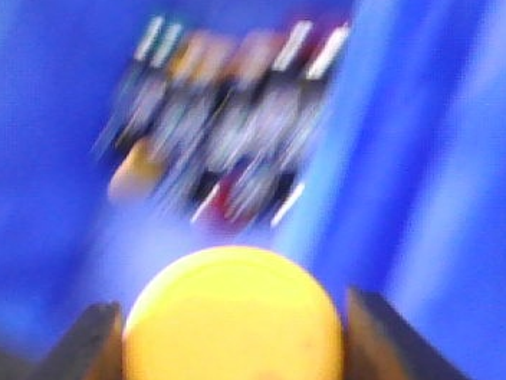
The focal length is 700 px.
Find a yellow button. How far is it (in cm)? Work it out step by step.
Pixel: (232, 333)
Opposite edges: (124, 359), (341, 359)
Apparent size = 341 - 124 = 217 px
Real size ~ 3.3 cm
Depth = focal length * real size / apparent size = 700 * 3.3 / 217 = 10.6 cm
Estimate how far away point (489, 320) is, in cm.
22.3
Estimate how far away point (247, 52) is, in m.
0.504
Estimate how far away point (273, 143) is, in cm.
45.4
